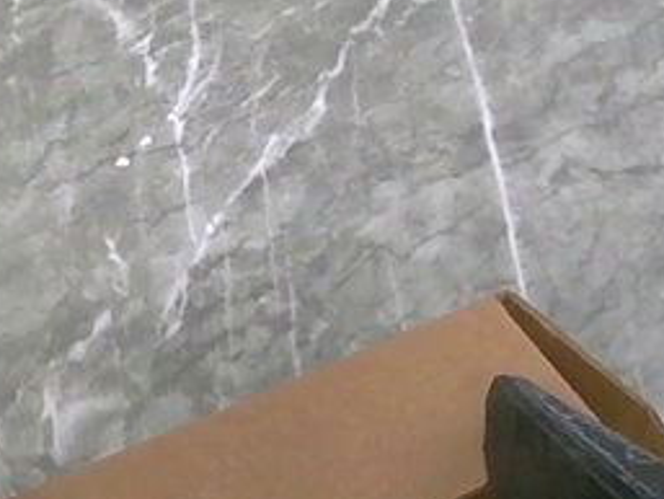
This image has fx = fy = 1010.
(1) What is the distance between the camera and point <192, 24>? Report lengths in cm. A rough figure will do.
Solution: 35
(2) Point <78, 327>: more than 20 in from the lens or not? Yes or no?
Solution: No
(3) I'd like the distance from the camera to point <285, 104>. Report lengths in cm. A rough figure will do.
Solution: 34
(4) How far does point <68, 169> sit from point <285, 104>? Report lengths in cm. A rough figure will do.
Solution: 8
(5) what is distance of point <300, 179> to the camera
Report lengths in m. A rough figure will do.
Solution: 0.33
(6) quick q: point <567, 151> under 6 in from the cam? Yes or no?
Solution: No
